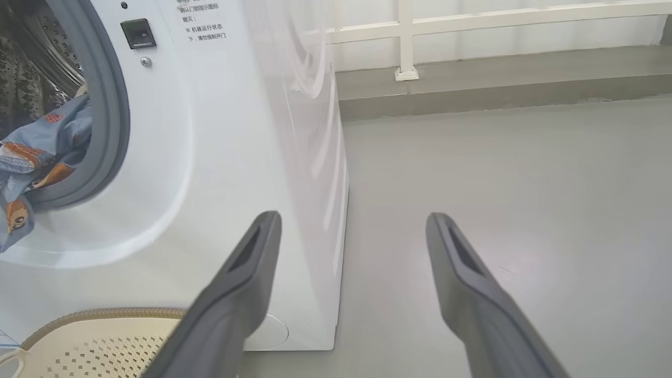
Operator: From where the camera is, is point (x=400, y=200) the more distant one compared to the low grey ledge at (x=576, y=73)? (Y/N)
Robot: N
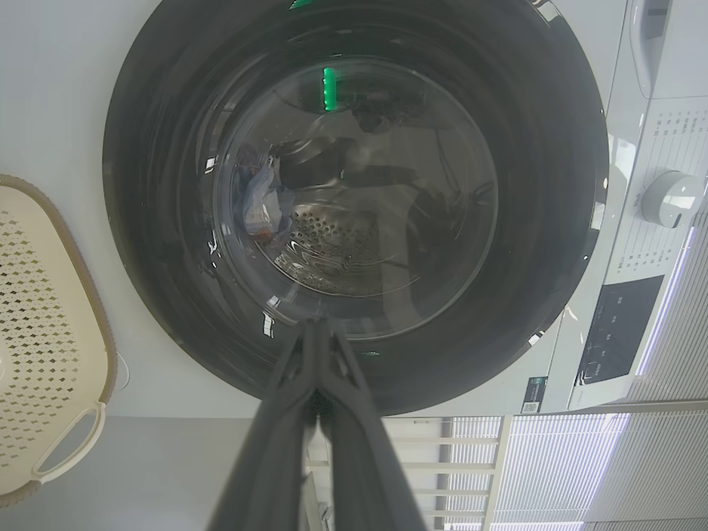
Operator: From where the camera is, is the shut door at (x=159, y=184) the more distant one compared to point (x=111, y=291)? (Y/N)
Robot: N
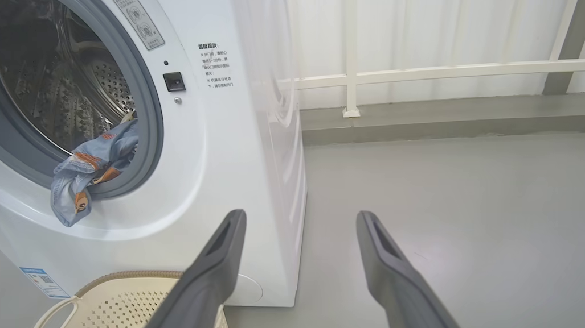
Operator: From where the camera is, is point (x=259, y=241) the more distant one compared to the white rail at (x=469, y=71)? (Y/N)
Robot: N
